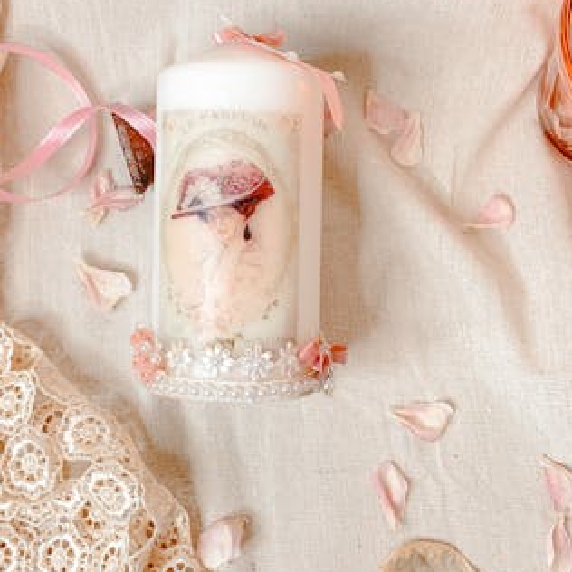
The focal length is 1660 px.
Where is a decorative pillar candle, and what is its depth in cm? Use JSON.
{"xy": [238, 227], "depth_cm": 62.2}
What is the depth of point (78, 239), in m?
0.708
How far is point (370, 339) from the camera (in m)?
0.697
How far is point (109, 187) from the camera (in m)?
0.706
